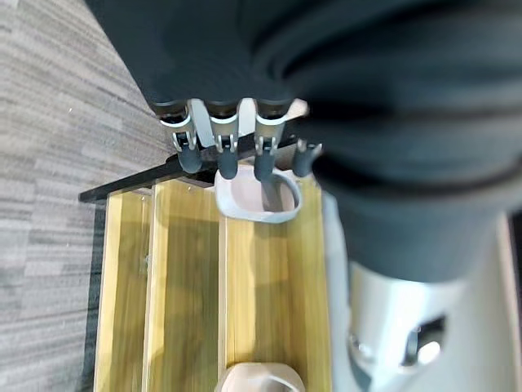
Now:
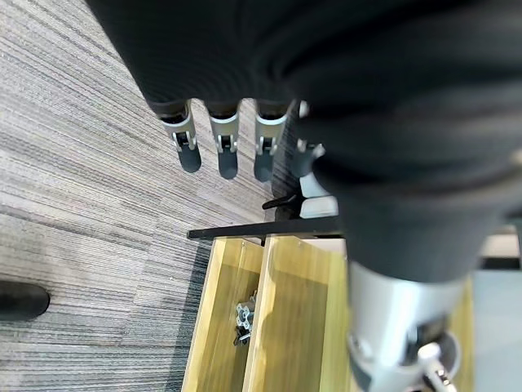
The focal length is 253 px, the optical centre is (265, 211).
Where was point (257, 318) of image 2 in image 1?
[153, 263]
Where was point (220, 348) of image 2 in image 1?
[135, 301]
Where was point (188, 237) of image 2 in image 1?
[80, 200]
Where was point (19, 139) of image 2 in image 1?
out of view
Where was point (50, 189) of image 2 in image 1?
out of view
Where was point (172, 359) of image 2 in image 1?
[87, 321]
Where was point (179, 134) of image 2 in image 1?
on the gripper
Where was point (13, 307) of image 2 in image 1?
out of view
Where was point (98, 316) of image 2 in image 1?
out of view
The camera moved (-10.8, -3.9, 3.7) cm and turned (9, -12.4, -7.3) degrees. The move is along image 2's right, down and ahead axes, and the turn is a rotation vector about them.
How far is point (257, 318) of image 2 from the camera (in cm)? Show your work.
In image 1: (153, 263)
Lens distortion: small
Without the rotation = (153, 263) rotated by (-9, 12.4, 7.3) degrees = (203, 290)
Parallax in x = 203 - 257 = -54 px
Pixels from centre = 203 - 265 = -62 px
Depth = (focal length · move right - pixels from centre · move ahead) / parallax = (253 · (-10.8) - (-62) · 3.7) / (-54) = (-2732.4 - (-229.4)) / (-54) = -2503 / (-54) = 46.4 cm
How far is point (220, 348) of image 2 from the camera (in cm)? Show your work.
In image 1: (135, 301)
Lens distortion: small
Without the rotation = (135, 301) rotated by (-9, 12.4, 7.3) degrees = (180, 324)
Parallax in x = 180 - 220 = -40 px
Pixels from centre = 180 - 265 = -85 px
Depth = (focal length · move right - pixels from centre · move ahead) / parallax = (253 · (-10.8) - (-85) · 3.7) / (-40) = (-2732.4 - (-314.5)) / (-40) = -2417.9 / (-40) = 60.4 cm
